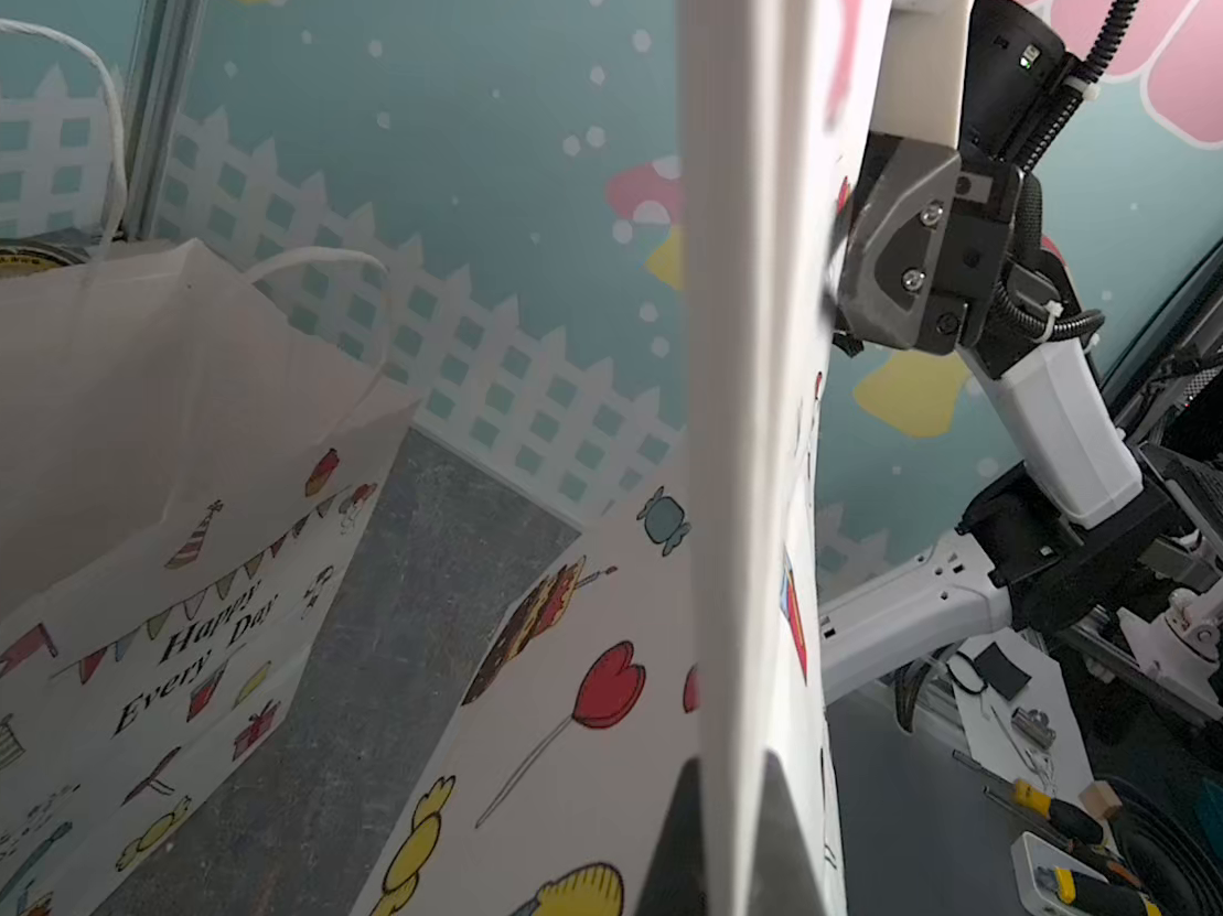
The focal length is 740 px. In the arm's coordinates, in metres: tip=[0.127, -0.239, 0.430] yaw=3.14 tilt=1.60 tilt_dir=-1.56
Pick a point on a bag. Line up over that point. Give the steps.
Bag: at (736, 318)
Spot straight below the gripper: below the image
Gap right in the image ≈ -0.028 m
Gap up in the image ≈ -0.006 m, ignoring height (the point only appears above the landing spot because of the viewpoint)
Image right, in the arm's axes = (cos(yaw), sin(yaw)) = (cos(3.14), sin(3.14)) = (-1.000, 0.002)
Image up, in the arm's axes = (-sin(yaw), cos(yaw)) = (-0.002, -1.000)
Move = gap right * image right + gap up * image up = -0.028 * (-1.000, 0.002) + (-0.006) * (-0.002, -1.000) = (0.028, 0.006) m
Target = tip + move = (0.127, -0.239) + (0.028, 0.006) = (0.155, -0.233) m
Distance to move = sqrt(0.028^2 + 0.006^2) = 0.029 m
Lined up before moving (within 0.02 m)? 0.029 >= 0.02, so no
